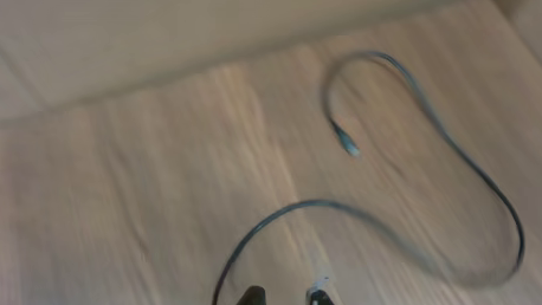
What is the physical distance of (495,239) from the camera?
0.394m

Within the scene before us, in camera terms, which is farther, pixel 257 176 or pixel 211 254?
pixel 257 176

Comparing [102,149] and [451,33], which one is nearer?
[102,149]

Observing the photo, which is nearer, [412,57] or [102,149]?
[102,149]

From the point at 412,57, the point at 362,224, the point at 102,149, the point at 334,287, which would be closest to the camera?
the point at 334,287

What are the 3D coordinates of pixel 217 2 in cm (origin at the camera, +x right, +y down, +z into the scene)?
(-5.5, -15.6, 41.4)

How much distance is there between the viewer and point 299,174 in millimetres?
426

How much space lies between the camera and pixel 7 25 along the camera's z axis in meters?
0.350

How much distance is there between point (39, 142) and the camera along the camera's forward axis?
0.443 meters

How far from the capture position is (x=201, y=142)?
0.443m

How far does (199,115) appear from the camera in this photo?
459mm

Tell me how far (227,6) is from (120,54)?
12.6 cm

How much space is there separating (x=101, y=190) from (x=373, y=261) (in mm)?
296

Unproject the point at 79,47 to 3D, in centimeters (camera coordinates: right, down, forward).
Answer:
(-18.9, -10.3, 39.8)

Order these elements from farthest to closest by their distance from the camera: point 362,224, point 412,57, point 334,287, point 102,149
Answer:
point 412,57, point 102,149, point 362,224, point 334,287

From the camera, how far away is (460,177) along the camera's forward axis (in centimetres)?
42.5

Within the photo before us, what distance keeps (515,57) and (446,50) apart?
0.312ft

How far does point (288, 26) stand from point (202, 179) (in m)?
0.216

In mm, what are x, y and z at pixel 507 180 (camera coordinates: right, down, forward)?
(273, 32, 425)

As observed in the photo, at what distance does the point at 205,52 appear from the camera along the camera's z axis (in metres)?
0.469

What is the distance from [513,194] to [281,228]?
0.266 meters

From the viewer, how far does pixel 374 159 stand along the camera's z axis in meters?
0.435

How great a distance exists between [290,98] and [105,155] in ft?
0.723
